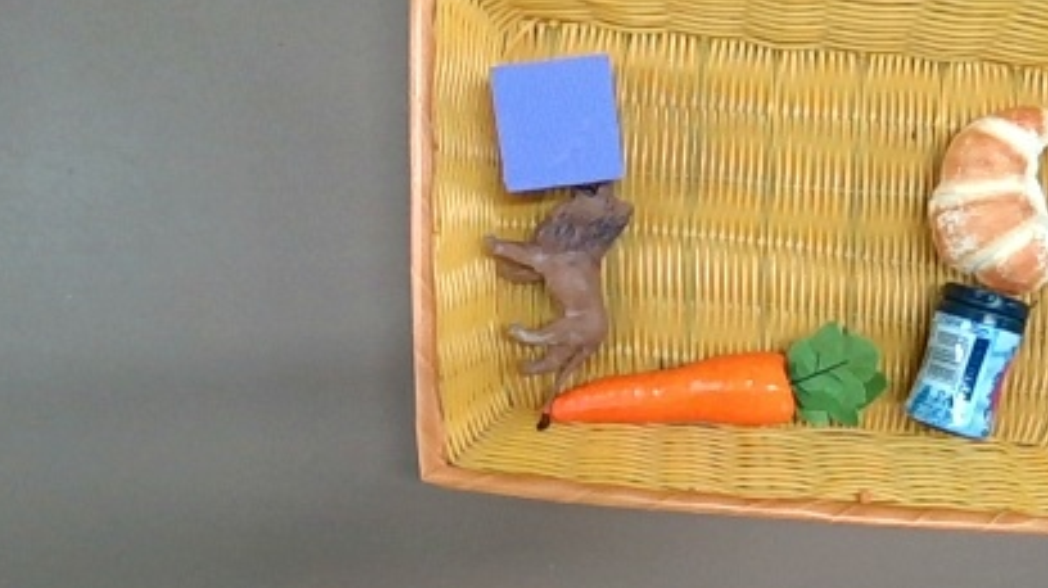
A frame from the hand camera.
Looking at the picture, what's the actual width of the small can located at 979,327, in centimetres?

Approximately 4.2 cm

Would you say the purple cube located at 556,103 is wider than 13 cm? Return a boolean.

False

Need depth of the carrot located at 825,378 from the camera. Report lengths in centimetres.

Approximately 54.2 cm

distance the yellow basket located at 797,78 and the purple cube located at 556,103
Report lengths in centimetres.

Approximately 14.3 cm

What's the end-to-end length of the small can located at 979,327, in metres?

Approximately 0.077 m

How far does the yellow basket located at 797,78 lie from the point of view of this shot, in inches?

Approximately 21.5 in

